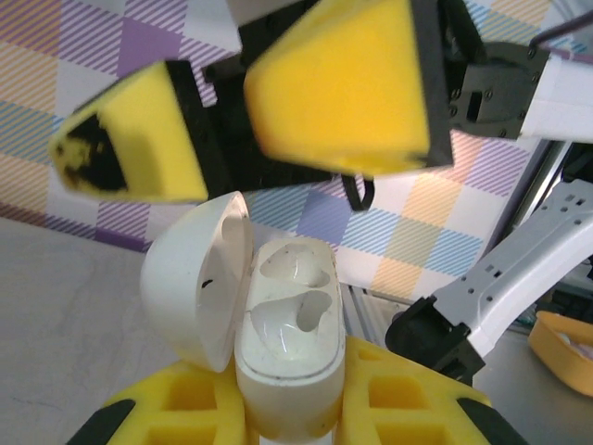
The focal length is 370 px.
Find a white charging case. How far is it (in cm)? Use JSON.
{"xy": [285, 358], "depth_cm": 6.1}
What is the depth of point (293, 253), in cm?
8.7
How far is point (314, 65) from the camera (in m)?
0.068
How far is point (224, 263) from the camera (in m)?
0.077
